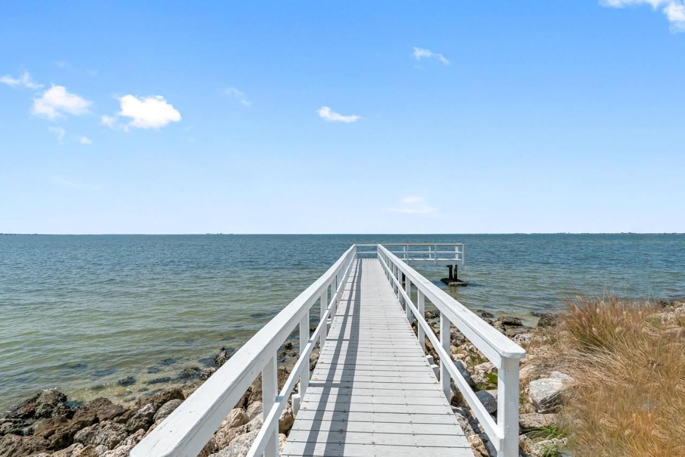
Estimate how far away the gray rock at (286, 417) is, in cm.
428.1
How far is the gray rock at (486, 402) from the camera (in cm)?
496.5
